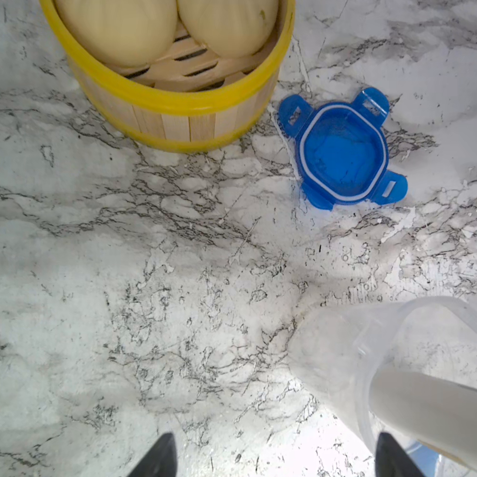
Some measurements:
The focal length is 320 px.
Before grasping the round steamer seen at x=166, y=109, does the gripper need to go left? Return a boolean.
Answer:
true
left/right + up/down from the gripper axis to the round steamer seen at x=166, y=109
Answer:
left 2.5 in, up 3.1 in
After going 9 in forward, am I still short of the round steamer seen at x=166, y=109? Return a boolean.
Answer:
false
